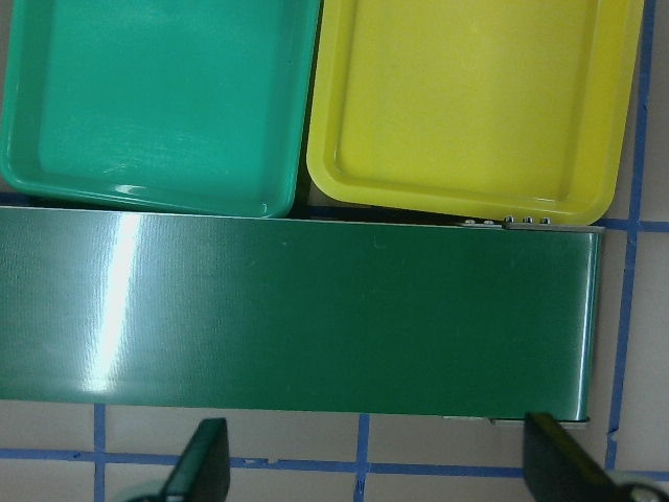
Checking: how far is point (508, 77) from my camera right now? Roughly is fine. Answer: Roughly 0.43 m from the viewpoint.
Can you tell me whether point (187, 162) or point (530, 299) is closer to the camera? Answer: Point (530, 299), I think.
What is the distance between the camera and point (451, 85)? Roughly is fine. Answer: Looks like 0.43 m.
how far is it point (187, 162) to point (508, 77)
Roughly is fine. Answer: Looks like 0.29 m.
